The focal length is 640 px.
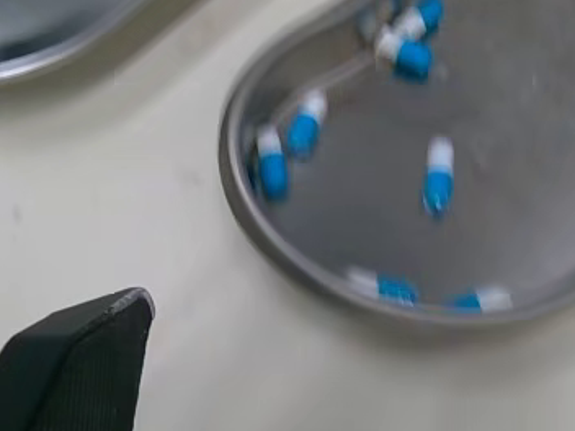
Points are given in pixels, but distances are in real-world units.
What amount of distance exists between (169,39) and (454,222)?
0.113 meters

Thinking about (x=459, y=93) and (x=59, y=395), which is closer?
(x=59, y=395)

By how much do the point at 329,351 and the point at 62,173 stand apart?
0.096m

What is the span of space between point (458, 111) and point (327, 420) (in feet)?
0.338

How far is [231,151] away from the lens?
0.537 feet

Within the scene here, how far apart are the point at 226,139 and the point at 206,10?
0.259 feet

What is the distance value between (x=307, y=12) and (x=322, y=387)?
0.130 m

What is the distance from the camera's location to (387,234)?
0.179 metres

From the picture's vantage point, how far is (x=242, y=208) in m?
0.156

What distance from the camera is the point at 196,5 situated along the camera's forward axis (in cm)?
22.5

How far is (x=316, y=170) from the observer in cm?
18.8

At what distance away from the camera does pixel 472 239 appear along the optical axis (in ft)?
0.583

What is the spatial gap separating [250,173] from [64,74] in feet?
0.253

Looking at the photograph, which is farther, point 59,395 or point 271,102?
point 271,102

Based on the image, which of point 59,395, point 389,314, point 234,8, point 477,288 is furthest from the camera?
point 234,8

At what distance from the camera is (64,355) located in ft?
0.233

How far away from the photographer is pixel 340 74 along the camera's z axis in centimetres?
20.2

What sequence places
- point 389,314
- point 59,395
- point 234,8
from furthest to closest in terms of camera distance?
1. point 234,8
2. point 389,314
3. point 59,395

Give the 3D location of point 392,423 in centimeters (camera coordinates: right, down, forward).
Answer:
(2.7, 5.5, 16.2)

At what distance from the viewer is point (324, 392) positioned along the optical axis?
16.6cm

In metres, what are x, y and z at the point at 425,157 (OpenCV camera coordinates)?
(0.041, -0.017, 0.191)

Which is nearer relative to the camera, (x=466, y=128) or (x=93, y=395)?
(x=93, y=395)

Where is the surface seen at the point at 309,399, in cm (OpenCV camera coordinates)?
(0.6, 4.8, 16.4)
